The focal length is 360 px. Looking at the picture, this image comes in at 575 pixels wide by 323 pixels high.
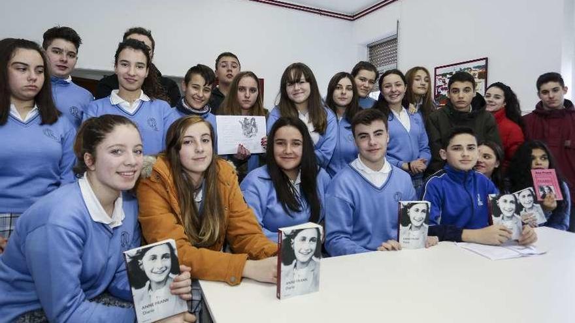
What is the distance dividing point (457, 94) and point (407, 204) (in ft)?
6.20

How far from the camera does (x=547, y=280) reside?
1.39 m

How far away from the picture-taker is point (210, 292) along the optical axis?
1.28m

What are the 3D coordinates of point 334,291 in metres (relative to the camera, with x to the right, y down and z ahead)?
(0.17, 0.46, 1.28)

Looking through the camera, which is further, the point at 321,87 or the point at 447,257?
the point at 321,87

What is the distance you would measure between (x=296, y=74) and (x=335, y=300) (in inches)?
80.6

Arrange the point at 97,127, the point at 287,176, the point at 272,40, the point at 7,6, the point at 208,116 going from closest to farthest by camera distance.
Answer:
1. the point at 97,127
2. the point at 287,176
3. the point at 208,116
4. the point at 7,6
5. the point at 272,40

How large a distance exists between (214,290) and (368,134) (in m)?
1.31

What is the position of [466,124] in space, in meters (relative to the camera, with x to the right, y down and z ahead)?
(1.53, -0.32, 3.07)

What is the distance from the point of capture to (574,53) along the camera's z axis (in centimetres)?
413

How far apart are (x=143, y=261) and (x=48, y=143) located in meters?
1.24

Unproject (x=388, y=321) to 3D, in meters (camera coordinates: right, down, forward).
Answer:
(0.30, 0.48, 1.08)

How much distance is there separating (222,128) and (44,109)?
3.57 feet

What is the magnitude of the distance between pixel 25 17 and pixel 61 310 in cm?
507

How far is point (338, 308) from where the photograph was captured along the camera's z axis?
1161 millimetres

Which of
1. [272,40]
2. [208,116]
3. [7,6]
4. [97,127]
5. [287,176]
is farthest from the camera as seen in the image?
[272,40]

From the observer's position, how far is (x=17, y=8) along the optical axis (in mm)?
4727

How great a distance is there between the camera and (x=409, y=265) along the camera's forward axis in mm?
1529

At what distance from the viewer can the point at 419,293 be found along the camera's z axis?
1.26 meters

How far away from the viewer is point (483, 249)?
5.66ft

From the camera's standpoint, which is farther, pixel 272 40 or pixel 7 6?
pixel 272 40

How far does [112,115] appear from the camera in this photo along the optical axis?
1471 millimetres

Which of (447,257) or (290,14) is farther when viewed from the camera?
(290,14)
